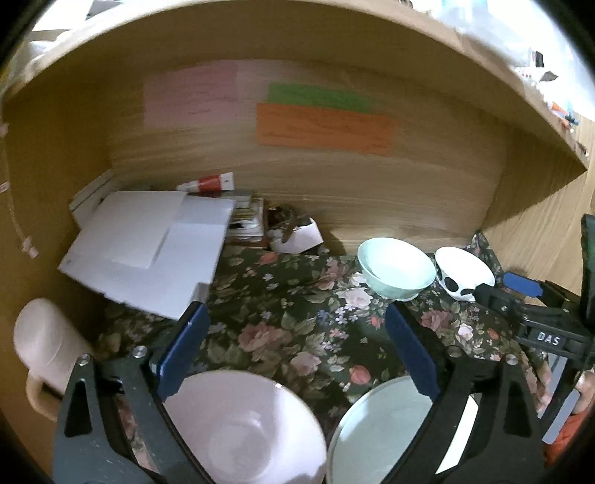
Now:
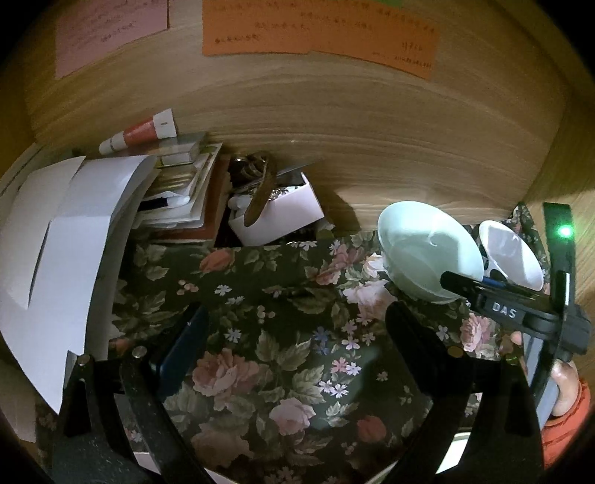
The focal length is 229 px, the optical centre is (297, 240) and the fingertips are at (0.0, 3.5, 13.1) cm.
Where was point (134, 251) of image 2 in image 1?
[224, 248]
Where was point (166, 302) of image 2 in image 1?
[235, 281]
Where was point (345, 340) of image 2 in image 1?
[338, 318]
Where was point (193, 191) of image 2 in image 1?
[258, 221]
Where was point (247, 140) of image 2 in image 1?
[277, 197]
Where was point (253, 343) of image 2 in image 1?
[279, 318]
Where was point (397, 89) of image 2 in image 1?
[369, 165]
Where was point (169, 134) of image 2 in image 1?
[229, 188]
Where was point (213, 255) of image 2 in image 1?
[267, 254]
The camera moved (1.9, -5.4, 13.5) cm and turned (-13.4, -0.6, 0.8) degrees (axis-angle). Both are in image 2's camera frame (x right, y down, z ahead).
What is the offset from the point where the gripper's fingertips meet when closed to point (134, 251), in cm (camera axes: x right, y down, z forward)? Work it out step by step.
In image 1: (224, 248)
Lens distortion: too large to triangulate
Estimated depth ≈ 11.1 cm
Right of the camera ≈ -9.8 cm
Down from the camera ≈ 0.6 cm
From the fingertips = (right, down, depth) - fingertips = (-9.8, 0.6, 11.1) - (0.0, 3.5, 13.1) = (-9.8, -2.9, -2.0) cm
Is that point where the fingertips would close? no
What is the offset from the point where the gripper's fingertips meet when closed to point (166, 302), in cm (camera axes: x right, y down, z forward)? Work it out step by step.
In image 1: (235, 281)
Lens distortion: too large to triangulate
Estimated depth ≈ 13.5 cm
Right of the camera ≈ -9.1 cm
Down from the camera ≈ 4.3 cm
From the fingertips = (right, down, depth) - fingertips = (-9.1, 4.3, 13.5) - (0.0, 3.5, 13.1) = (-9.1, 0.8, 0.4) cm
Is that point where the fingertips would close? no
